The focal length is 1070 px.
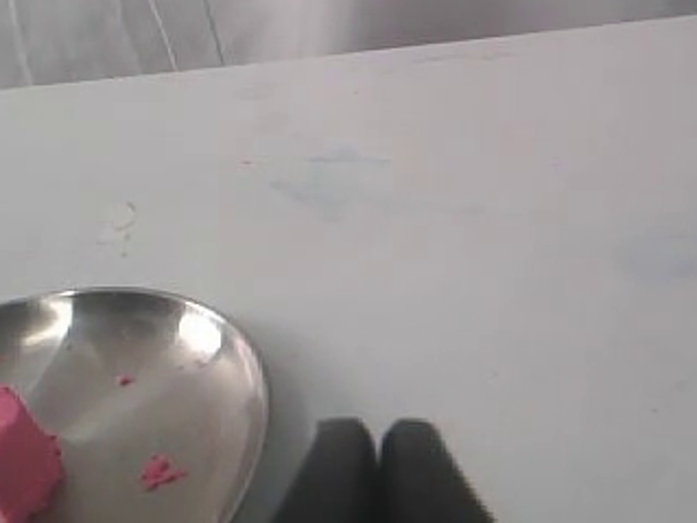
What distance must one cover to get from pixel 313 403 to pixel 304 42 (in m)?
0.51

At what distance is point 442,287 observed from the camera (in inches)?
20.51

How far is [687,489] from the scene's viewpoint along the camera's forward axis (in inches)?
14.98

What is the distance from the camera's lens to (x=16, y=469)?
42.9cm

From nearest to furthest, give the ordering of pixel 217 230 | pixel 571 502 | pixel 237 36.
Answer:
1. pixel 571 502
2. pixel 217 230
3. pixel 237 36

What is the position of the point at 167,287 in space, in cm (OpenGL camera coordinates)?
(-9.7, -1.4, -57.6)

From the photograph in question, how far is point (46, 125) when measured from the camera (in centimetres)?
82.7

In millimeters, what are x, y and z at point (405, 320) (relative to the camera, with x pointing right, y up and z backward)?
(26, -27, -502)

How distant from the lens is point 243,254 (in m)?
0.59

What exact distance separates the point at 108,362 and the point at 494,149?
26.3 centimetres

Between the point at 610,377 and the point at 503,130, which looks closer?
the point at 610,377

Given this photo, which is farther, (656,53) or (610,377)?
(656,53)

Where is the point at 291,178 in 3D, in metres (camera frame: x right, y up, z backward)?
(-0.035, 0.051, -0.660)

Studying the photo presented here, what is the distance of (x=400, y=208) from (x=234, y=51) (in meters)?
0.39

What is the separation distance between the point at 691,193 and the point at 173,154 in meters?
0.35

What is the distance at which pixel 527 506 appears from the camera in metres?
0.39

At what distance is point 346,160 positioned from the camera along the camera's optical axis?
666mm

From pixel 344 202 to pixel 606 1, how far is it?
1.029 feet

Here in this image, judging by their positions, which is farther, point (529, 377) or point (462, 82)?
point (462, 82)

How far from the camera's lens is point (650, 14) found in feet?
2.62

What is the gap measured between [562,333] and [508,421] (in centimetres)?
6.0

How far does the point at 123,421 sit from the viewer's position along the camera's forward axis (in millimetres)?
471

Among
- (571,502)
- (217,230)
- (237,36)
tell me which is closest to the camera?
(571,502)
